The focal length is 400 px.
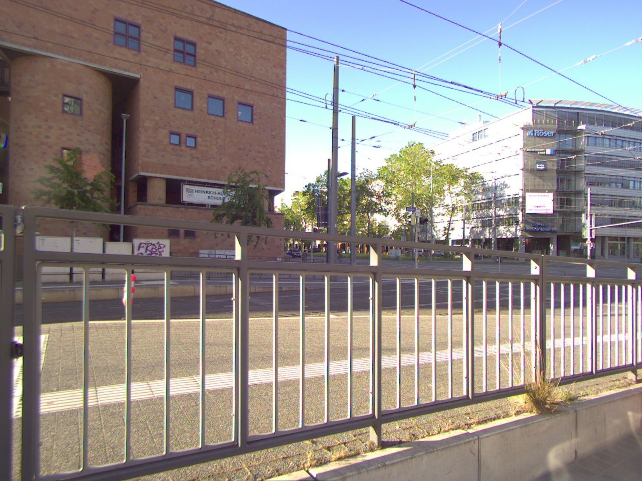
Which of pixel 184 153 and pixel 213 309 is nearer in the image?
pixel 213 309

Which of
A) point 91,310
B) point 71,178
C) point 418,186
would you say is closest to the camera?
point 91,310

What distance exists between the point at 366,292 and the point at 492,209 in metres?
62.8

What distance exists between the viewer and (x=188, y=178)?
99.0ft

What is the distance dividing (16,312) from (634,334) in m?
10.5

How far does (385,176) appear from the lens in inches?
2473

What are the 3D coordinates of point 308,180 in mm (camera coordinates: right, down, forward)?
(-2385, -10559, 71793)

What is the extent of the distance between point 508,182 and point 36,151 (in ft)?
225

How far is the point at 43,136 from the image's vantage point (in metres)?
24.0

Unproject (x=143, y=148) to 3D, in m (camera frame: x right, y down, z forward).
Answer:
(-12.67, -6.34, 27.52)

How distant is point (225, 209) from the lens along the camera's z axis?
25.2 metres

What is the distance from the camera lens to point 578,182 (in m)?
68.8

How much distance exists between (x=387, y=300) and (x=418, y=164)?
58460 mm

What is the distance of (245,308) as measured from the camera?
8625 millimetres

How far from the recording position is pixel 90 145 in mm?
25853

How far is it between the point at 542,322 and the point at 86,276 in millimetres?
12206

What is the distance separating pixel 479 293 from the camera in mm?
12566

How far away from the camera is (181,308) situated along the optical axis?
28.1 feet

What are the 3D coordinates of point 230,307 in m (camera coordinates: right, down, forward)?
(-2.05, 1.45, 8.79)

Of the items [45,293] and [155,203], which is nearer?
[45,293]

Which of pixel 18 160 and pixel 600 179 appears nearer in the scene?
pixel 18 160

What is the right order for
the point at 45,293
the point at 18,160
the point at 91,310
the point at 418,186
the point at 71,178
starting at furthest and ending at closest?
the point at 418,186 → the point at 18,160 → the point at 71,178 → the point at 45,293 → the point at 91,310

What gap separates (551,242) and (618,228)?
12.7m
